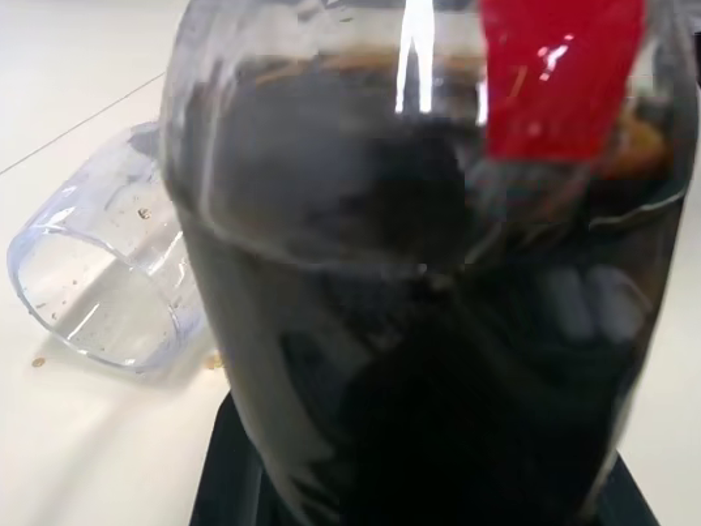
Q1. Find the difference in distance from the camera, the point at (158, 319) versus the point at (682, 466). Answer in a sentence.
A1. I'd say 43mm.

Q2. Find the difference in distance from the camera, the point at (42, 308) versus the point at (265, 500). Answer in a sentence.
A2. I'd say 120mm.

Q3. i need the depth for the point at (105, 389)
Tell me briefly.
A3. Maybe 173mm.

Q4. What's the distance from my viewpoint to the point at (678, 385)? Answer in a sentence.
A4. Its depth is about 176mm.

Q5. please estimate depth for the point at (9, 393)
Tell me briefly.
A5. Approximately 171mm.

